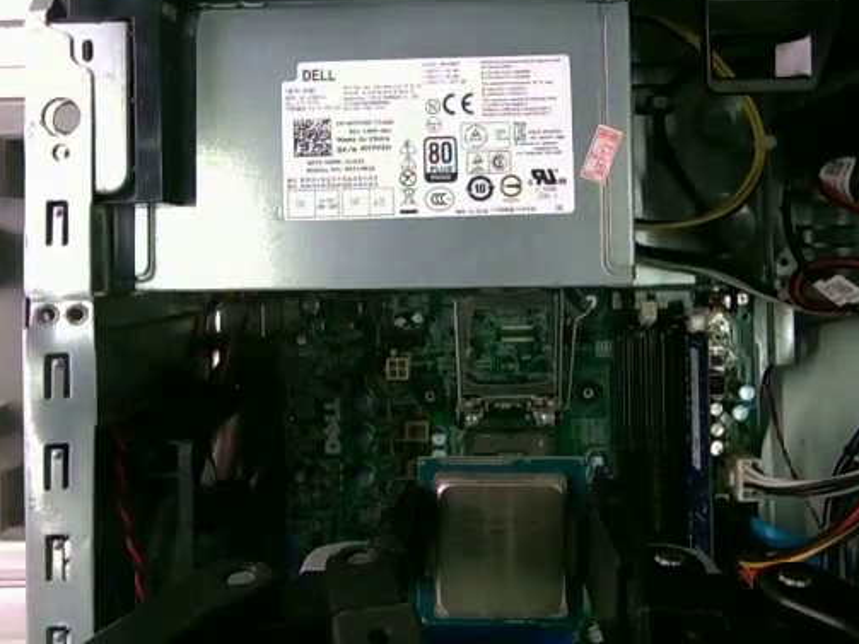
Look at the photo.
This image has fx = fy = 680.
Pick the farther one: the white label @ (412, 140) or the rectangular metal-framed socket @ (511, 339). The rectangular metal-framed socket
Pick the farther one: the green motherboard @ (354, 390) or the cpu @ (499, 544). The green motherboard
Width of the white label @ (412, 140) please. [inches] 1.7 inches
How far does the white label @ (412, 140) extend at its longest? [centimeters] 7.8 centimeters
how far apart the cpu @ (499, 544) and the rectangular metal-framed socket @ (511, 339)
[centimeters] 17.3 centimeters
